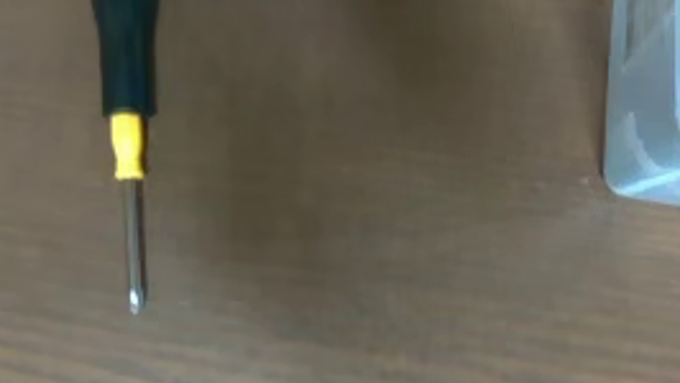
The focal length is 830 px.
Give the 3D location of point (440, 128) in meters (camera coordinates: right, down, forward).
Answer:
(0.040, -0.024, 0.332)

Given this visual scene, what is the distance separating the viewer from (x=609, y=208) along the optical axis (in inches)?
12.96

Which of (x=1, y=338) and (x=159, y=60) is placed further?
(x=159, y=60)

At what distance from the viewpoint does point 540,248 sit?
0.324 meters

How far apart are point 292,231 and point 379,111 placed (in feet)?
0.194

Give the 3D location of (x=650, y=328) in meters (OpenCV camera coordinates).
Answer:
(0.121, 0.054, 0.319)

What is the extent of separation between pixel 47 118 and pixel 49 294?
68 millimetres

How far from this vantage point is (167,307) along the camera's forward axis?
311 millimetres

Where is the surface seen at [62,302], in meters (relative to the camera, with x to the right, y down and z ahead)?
(-0.104, 0.042, 0.309)

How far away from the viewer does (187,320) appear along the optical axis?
0.310m

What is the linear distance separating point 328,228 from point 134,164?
0.077 metres

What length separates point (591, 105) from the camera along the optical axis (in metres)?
0.338

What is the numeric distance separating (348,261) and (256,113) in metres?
0.068

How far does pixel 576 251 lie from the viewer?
0.324m

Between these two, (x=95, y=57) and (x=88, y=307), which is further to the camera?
(x=95, y=57)

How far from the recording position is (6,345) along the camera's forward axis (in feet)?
0.998

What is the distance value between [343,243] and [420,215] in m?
0.032

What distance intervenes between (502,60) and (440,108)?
0.033 metres

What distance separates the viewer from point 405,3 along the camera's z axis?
34.3 cm

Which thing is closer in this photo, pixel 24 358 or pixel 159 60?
pixel 24 358

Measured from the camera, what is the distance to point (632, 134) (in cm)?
30.5
